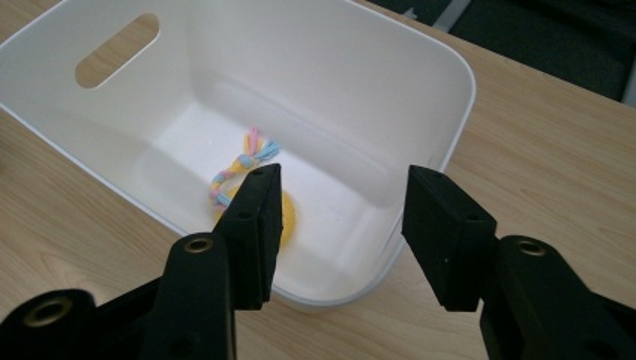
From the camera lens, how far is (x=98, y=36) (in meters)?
0.241

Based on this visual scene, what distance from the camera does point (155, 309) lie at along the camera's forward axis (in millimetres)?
54

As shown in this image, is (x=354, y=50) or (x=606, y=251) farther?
(x=606, y=251)

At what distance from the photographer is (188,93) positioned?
1.131 feet

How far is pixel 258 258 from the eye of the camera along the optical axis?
0.078m

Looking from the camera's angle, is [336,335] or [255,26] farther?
[255,26]

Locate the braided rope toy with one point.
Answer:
(239, 165)

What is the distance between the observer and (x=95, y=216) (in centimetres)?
30.2

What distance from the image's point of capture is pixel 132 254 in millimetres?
288

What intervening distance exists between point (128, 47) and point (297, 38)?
0.248 meters

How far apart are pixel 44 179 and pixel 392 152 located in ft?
1.117

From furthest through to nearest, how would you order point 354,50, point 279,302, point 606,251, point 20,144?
1. point 20,144
2. point 606,251
3. point 279,302
4. point 354,50

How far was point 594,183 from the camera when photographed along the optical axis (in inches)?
13.11

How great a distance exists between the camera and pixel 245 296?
0.261 feet

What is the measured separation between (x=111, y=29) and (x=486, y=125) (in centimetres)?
36.8

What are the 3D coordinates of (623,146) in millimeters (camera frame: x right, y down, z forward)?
(335, -38, 354)

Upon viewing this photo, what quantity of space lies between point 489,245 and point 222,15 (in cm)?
30.1

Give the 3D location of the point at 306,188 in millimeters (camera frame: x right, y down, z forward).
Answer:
(-10, 7, 319)
